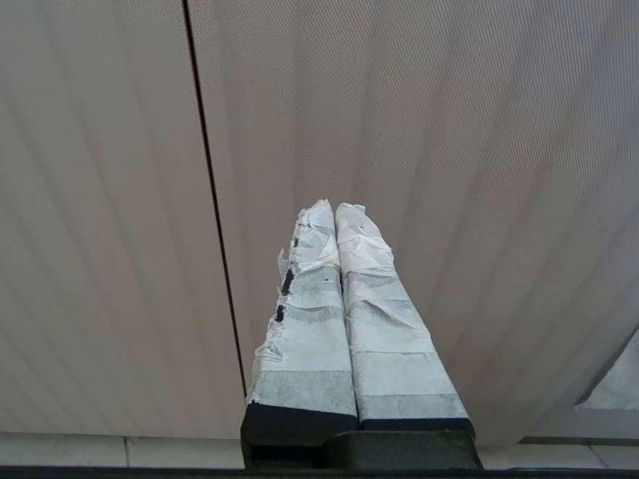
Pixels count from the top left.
measured depth of the surface at [383, 25] = 0.238 m.
line length the surface at [208, 389] to the surface at [483, 291] = 0.337 m.
camera proximity the surface at [148, 356] vs the surface at [215, 101] = The surface at [215, 101].
larger camera distance the surface at [208, 389] or the surface at [483, 291] = The surface at [208, 389].
the surface at [598, 345] depth (from camera) = 0.481 m.
camera-to-surface at [392, 223] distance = 0.341 m.
straight-line distance the surface at [215, 101] to the surface at [392, 223] = 0.160 m.
